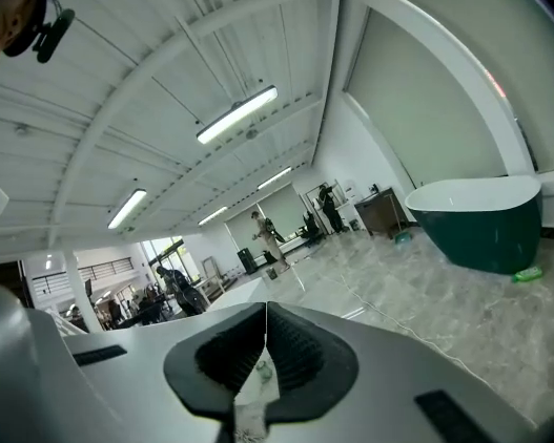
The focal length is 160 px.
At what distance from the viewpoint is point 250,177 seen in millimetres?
4489

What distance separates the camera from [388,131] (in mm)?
2022

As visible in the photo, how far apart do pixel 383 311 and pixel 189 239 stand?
16.589 ft

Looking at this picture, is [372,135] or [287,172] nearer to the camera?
[372,135]

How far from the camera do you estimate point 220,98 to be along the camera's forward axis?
172.2 cm

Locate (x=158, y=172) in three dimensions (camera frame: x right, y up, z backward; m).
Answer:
(-2.055, 0.864, -2.291)

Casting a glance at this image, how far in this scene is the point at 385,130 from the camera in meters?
2.07

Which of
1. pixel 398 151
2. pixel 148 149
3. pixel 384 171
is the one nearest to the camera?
pixel 148 149

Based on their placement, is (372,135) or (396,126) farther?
(372,135)

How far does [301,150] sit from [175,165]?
3297 mm

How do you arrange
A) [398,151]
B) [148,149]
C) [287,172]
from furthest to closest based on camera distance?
[287,172] → [398,151] → [148,149]

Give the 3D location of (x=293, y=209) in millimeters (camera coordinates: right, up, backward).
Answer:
(493, 352, -4619)

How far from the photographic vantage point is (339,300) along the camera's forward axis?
67.09 inches

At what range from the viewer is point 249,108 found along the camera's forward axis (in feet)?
5.85

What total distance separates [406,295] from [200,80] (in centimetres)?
305.0

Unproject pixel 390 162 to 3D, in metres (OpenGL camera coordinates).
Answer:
(1.832, 0.950, -2.201)

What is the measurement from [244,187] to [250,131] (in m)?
2.38

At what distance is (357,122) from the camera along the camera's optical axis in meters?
2.36

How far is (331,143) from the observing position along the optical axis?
12.104 ft

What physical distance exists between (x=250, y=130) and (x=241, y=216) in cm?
275.6

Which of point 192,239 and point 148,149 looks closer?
point 148,149

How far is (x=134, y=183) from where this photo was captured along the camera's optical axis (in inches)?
82.40

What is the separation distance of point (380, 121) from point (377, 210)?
1.44 metres
